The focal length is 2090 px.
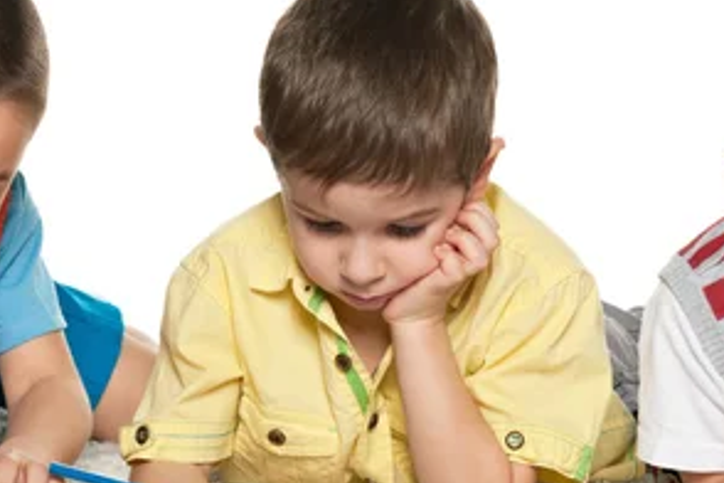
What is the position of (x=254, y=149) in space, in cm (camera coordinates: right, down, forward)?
(-19, -17, 374)

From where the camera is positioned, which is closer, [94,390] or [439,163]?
[439,163]

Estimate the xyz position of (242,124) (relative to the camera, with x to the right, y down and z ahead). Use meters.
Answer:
(-0.22, -0.21, 3.78)

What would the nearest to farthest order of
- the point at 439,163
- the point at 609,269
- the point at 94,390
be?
the point at 439,163 → the point at 94,390 → the point at 609,269

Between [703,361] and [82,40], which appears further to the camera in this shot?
[82,40]

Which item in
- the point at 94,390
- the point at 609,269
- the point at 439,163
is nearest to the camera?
the point at 439,163

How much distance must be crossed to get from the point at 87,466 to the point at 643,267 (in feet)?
5.05

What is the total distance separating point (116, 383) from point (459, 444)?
646 mm

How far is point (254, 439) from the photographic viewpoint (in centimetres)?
191

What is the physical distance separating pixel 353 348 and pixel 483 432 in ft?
0.49

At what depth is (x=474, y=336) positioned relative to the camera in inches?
74.0

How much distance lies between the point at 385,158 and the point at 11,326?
1.74 ft

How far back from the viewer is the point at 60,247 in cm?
355

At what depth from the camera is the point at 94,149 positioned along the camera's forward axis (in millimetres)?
3746

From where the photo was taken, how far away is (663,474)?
2.00m

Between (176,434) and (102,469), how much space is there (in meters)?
0.25

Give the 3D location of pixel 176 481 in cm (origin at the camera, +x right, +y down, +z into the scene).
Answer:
(-16, 21, 182)

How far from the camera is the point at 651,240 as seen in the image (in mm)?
3545

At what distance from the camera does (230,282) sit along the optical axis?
189 centimetres

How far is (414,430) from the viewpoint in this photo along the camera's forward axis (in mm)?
1807

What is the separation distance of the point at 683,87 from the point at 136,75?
1.00 metres

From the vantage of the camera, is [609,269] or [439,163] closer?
[439,163]

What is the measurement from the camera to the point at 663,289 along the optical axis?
1866mm
